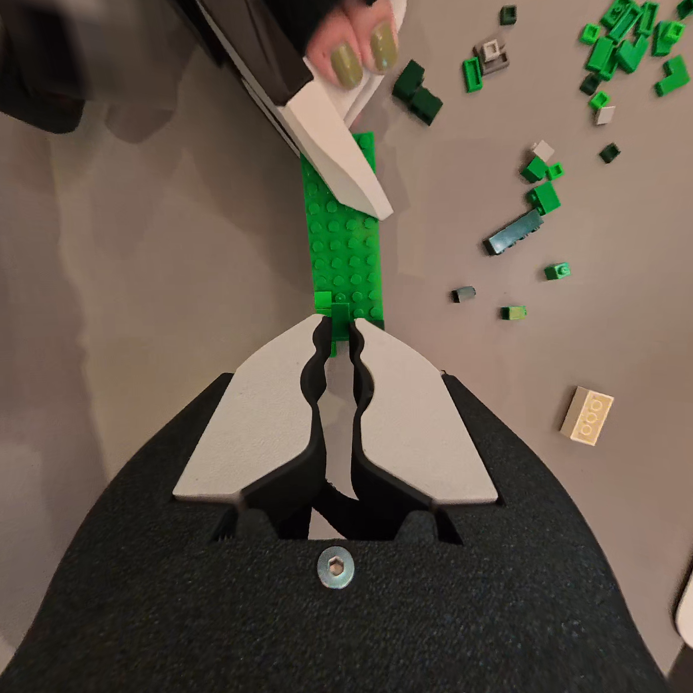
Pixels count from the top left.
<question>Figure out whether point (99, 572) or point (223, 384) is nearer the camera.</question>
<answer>point (99, 572)</answer>
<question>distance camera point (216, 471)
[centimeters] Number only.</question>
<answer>6.7</answer>
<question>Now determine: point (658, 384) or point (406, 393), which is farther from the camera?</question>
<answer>point (658, 384)</answer>
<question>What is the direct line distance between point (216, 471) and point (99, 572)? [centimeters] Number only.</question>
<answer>2.3</answer>
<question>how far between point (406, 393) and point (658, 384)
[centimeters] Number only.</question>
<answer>22.0</answer>
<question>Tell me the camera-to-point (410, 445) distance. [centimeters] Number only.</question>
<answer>7.4</answer>
